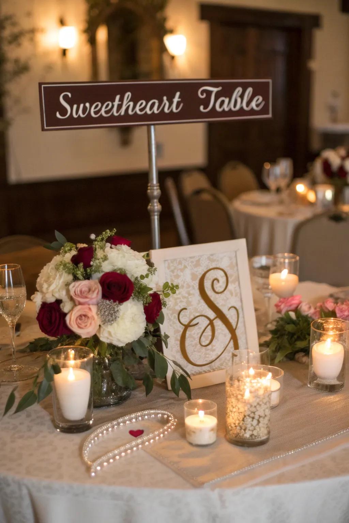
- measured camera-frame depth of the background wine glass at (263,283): 7ft
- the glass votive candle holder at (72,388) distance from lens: 5ft
